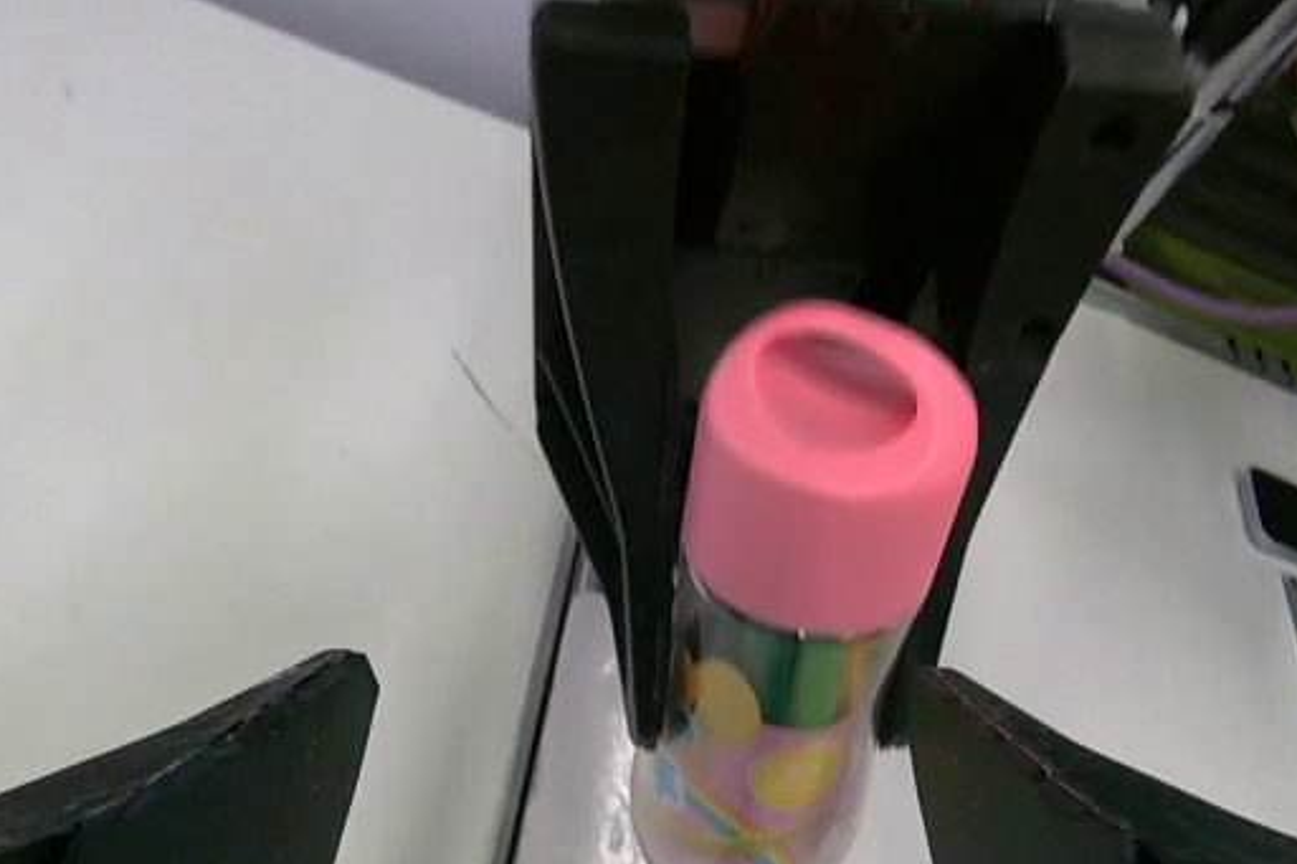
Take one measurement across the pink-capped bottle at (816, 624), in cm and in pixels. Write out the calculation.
True size: about 3.9 cm
Endpoints: (679, 581), (899, 650)
Size in the image = sqrt((899 - 679)^2 + (650 - 581)^2) = 231 px
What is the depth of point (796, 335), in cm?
15.1
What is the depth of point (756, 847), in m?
0.192
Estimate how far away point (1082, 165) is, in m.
0.146
